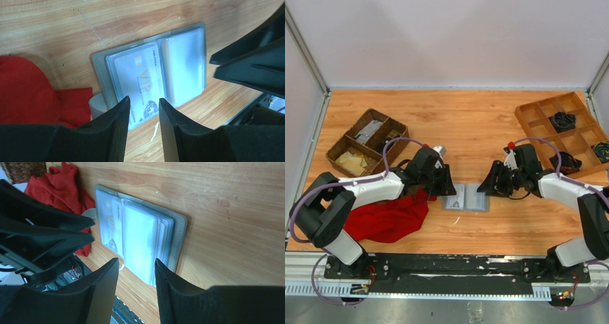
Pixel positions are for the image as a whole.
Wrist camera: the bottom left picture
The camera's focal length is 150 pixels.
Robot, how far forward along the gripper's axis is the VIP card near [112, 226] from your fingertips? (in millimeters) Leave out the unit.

73

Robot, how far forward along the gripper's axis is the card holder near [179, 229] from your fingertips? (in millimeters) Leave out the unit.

14

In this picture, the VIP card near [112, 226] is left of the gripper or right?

left

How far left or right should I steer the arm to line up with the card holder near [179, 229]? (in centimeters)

4.2 right

